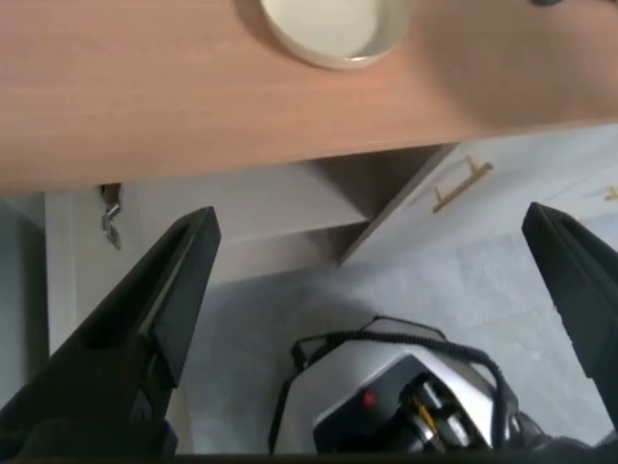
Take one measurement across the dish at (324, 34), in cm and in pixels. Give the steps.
Real size ~ 11.7 cm
Edge pixels: (274, 34), (402, 34)
Size in pixels = 402 - 274 = 128 px
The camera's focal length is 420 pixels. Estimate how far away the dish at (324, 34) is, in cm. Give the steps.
Depth = focal length * real size / size in pixels = 420 * 11.7 / 128 = 38.4 cm
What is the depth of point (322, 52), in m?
0.39
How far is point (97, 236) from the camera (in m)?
0.39
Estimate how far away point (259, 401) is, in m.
1.03
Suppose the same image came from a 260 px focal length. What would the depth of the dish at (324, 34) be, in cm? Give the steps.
Depth = focal length * real size / size in pixels = 260 * 11.7 / 128 = 23.8 cm
